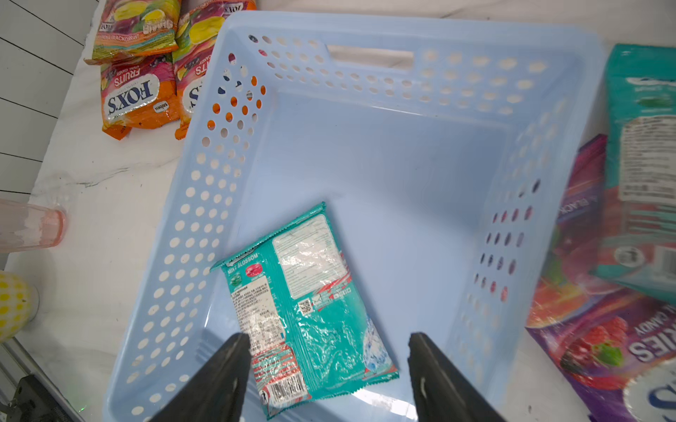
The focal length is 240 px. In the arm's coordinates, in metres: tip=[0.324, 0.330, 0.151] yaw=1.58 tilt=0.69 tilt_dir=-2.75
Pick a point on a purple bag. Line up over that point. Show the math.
Purple bag: at (584, 320)
Where the gripper would land: (370, 294)
Gap right in the picture ≈ 0.144 m
Gap up in the picture ≈ -0.005 m
Picture right, in the arm's axes = (cos(yaw), sin(yaw)) = (cos(1.58), sin(1.58)) = (-0.009, 1.000)
Picture up, in the arm's axes = (-sin(yaw), cos(yaw)) = (-1.000, -0.009)
Move = gap right · picture right + gap up · picture up = 0.144 · (-0.009, 1.000) + (-0.005) · (-1.000, -0.009) = (0.004, 0.144) m
Target = tip + move = (0.324, 0.330) + (0.004, 0.144) = (0.328, 0.474) m
Distance to move = √(0.004² + 0.144²) = 0.144 m
Lined up to begin with (within 0.02 m)? 0.144 ≥ 0.02, so no
